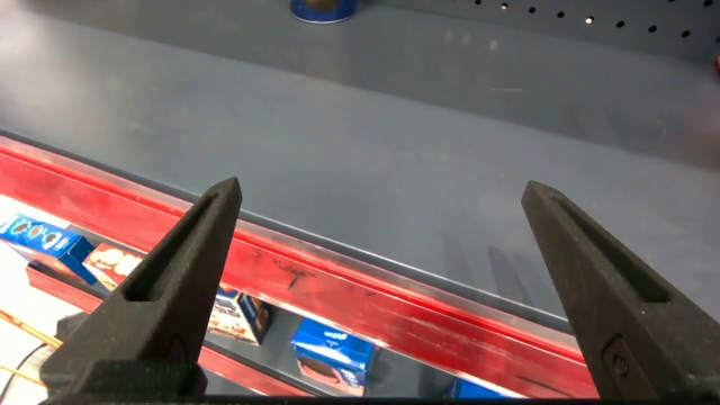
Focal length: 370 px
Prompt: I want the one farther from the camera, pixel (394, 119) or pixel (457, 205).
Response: Pixel (394, 119)

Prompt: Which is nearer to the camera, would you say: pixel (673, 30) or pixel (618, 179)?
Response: Pixel (618, 179)

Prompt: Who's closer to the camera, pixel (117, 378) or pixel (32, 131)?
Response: Pixel (117, 378)

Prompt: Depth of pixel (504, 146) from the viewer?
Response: 25.9 cm

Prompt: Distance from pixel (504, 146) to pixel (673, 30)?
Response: 23.3 cm

